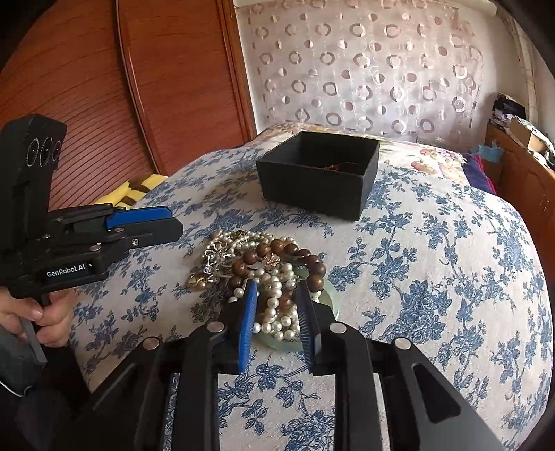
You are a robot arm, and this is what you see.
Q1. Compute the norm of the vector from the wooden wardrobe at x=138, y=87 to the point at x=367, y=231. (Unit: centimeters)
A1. 99.3cm

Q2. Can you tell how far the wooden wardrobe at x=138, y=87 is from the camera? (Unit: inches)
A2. 23.5in

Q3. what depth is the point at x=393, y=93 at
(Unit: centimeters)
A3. 139.0cm

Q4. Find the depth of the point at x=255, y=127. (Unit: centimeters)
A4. 227.7cm

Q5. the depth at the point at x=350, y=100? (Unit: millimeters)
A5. 1640mm

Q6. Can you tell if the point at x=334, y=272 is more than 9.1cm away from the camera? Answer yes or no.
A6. yes

